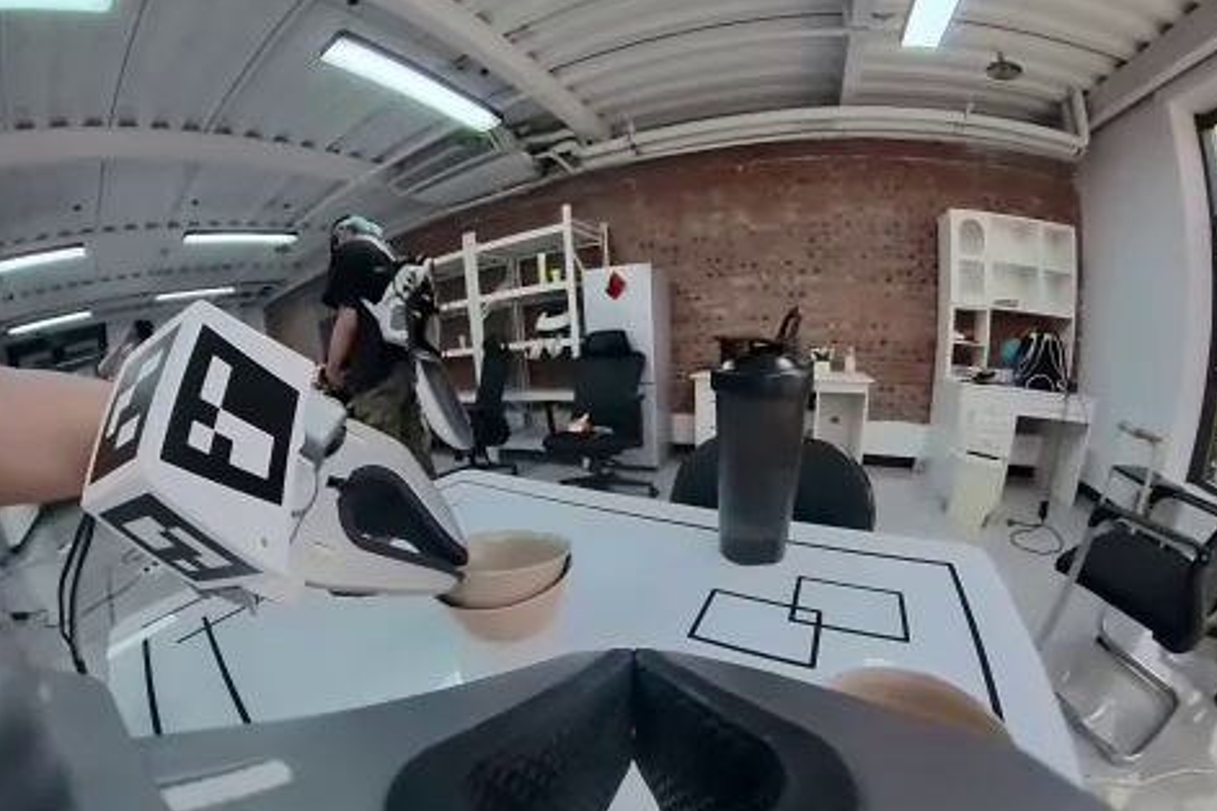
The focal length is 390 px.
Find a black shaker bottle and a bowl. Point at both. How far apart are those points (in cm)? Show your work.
Black shaker bottle: at (766, 386), depth ≈ 31.2 cm
Bowl: at (523, 574), depth ≈ 25.3 cm
Difference in the image plane ≈ 23.0 cm
Depth difference = 31.2 - 25.3 = 5.9 cm
Distance = sqrt(difference in the image plane^2 + depth difference^2) = sqrt(23.0^2 + 5.9^2) = 23.7 cm
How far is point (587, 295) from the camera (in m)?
2.735
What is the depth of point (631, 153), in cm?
264.0
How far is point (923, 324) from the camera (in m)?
2.463
